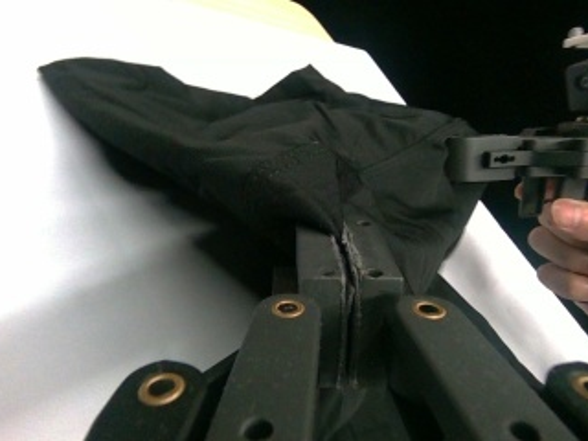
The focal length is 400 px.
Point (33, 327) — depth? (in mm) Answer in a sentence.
The range from the camera to point (33, 327) is 112 mm.
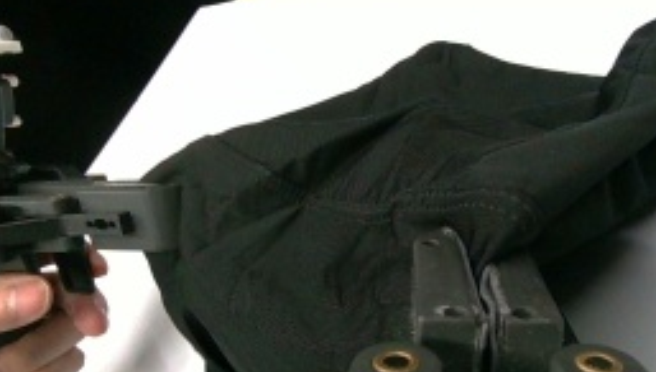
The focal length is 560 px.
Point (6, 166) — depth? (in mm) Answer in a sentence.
The range from the camera to point (6, 166) is 265 mm.
